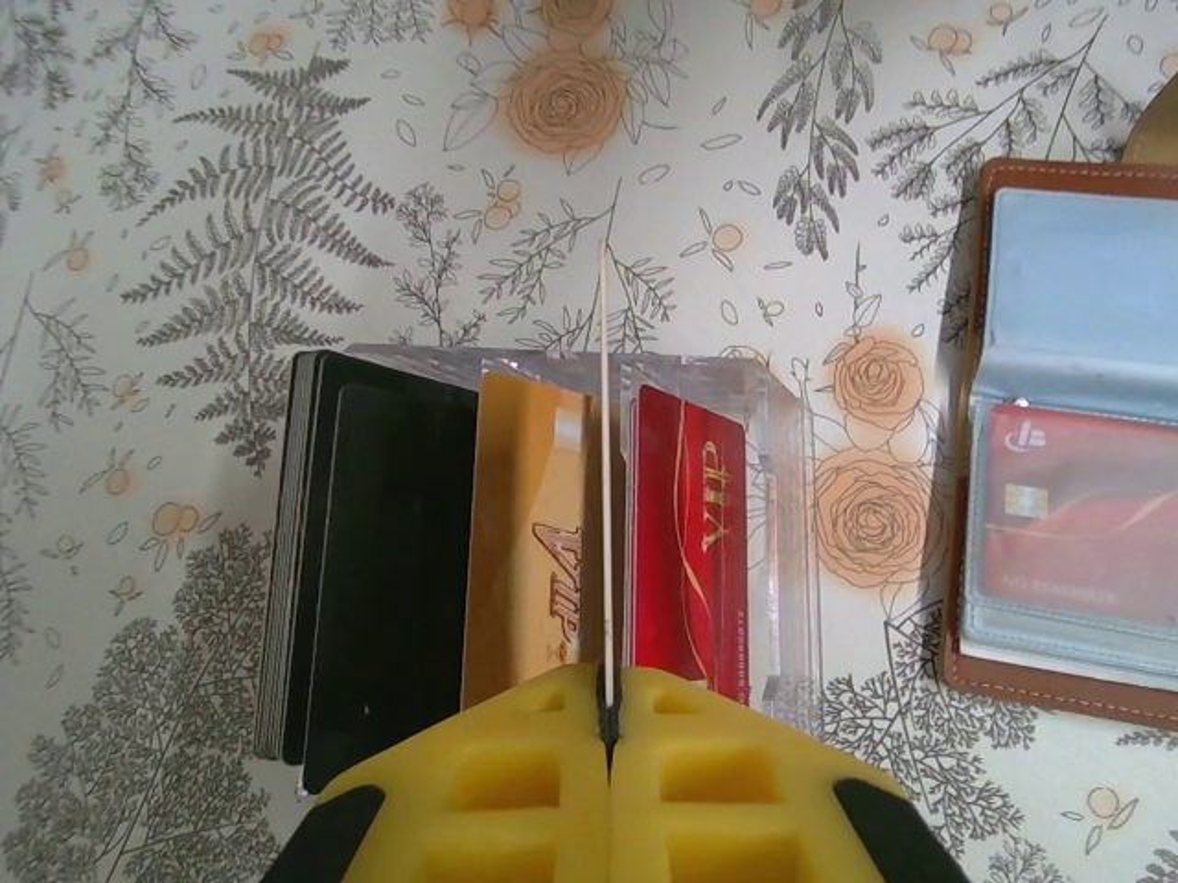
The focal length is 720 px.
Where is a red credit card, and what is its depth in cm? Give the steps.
Pixel: (1081, 486)
Edge pixels: (1076, 610), (1092, 416)
Span in pixels = √((1092 - 1076)² + (610 - 416)²) = 195 px
Actual span ≈ 5.3 cm
Distance from the camera = focal length · actual span / span in pixels = 720 · 5.3 / 195 = 19.6 cm
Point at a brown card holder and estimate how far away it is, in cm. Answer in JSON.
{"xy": [1007, 681], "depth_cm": 18.7}
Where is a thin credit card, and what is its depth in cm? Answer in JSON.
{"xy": [387, 666], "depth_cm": 15.3}
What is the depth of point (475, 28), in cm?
26.1
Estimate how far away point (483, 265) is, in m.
0.240
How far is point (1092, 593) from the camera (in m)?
0.184
